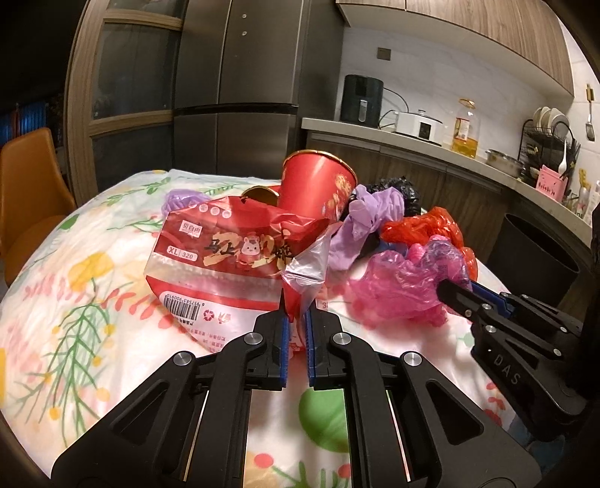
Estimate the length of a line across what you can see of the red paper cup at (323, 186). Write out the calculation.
Physical size: about 7.1 cm
Opposite edges: (281, 175), (351, 193)
Size in the image = sqrt((351 - 281)^2 + (193 - 175)^2) = 72 px
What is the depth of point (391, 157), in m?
0.82
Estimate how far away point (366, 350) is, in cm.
7.0
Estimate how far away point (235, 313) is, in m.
0.13
